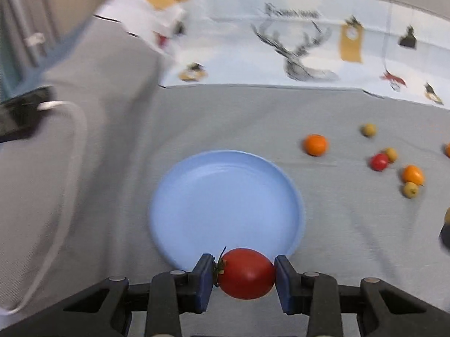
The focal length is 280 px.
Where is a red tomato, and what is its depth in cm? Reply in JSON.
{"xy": [246, 274], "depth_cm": 13.1}
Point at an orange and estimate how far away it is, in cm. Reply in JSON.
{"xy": [314, 144], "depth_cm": 43.9}
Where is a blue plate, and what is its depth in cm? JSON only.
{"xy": [217, 200], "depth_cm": 38.3}
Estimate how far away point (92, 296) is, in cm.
7.8
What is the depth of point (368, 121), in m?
0.504
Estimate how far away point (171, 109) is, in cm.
49.4
